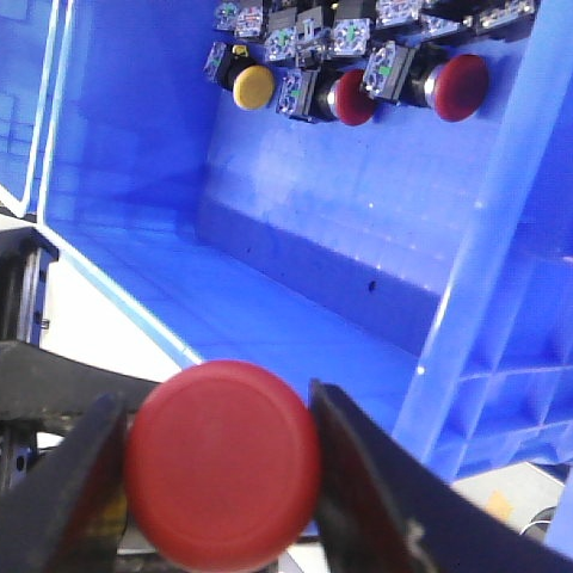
A grasp on the yellow button @ (254, 82) requires a jaw opening of about four centimetres.
In camera coordinates, the red button @ (223, 453) has a depth of ten centimetres.
The scene depth at the yellow button @ (254, 82) is fifty-one centimetres.
